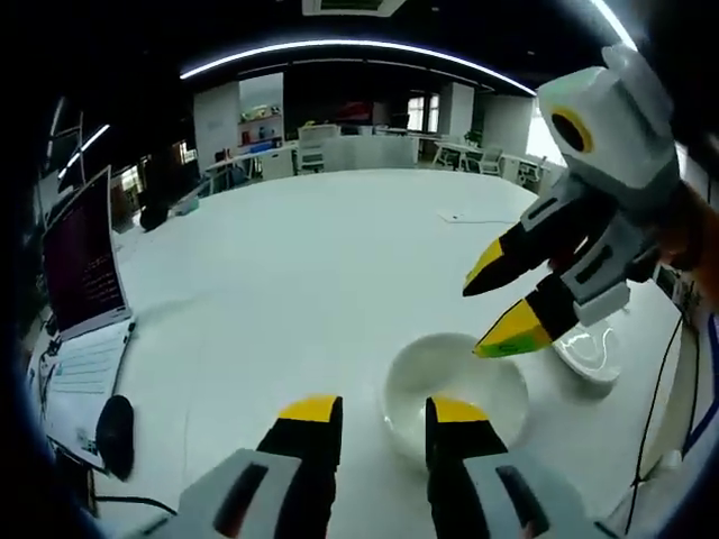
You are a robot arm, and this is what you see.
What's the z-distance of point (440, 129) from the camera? Somewhere near 200.1 inches.
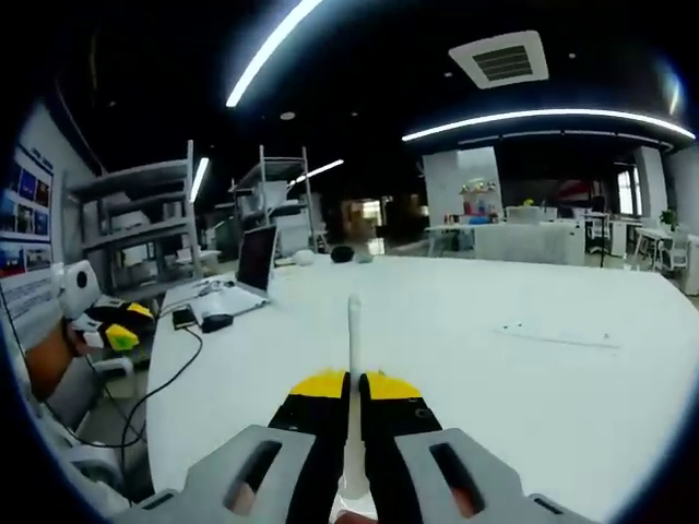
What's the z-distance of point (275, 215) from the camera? Somewhere near 99.1 inches.
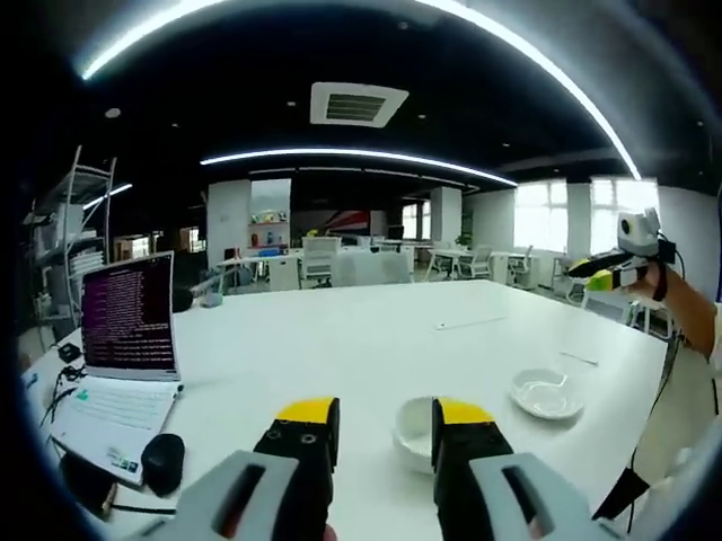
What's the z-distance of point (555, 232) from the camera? Somewhere near 157.2 inches.
